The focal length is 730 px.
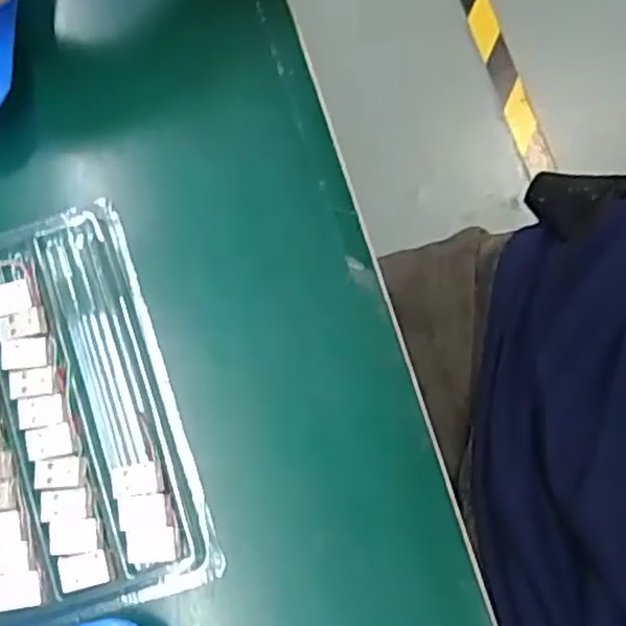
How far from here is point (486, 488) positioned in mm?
409

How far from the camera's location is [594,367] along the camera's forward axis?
0.381 meters

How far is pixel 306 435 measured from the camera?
0.294 meters

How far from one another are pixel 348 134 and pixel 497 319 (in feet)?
2.406

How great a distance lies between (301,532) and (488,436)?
0.164m

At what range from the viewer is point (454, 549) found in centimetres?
28.1

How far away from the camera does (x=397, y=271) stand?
0.524 m

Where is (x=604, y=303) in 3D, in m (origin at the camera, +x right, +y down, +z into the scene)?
(0.142, -0.002, 0.390)

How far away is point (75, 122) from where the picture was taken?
0.337 meters

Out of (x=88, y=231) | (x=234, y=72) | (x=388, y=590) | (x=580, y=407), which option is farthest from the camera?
(x=580, y=407)

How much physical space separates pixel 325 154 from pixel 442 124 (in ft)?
2.870

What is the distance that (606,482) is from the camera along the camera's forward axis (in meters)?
0.373

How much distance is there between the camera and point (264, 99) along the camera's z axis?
13.46 inches

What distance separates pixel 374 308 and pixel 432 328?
188 mm

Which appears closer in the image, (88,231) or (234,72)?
(88,231)

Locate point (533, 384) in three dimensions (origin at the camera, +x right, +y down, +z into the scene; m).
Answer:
(0.112, 0.039, 0.398)

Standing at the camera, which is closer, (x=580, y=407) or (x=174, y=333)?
(x=174, y=333)

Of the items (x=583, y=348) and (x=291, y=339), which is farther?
(x=583, y=348)

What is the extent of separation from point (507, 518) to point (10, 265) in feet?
0.930

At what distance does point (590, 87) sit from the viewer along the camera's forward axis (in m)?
1.206

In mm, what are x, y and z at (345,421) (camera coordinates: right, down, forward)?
(12, 45, 296)

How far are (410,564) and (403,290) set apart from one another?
25.4 cm

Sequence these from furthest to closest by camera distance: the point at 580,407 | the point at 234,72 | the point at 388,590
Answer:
the point at 580,407, the point at 234,72, the point at 388,590
